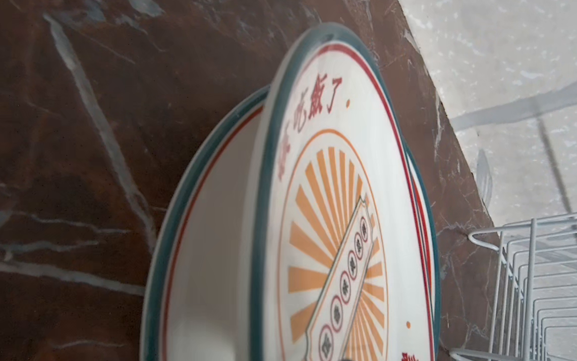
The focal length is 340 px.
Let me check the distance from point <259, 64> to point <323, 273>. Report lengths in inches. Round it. 4 inches
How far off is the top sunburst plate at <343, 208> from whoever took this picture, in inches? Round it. 6 inches
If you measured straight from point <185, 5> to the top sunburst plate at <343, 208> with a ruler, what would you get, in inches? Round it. 4 inches
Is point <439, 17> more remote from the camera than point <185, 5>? yes
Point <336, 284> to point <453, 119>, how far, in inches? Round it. 12 inches
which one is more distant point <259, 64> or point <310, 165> point <259, 64>
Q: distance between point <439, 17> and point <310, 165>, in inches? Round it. 11 inches
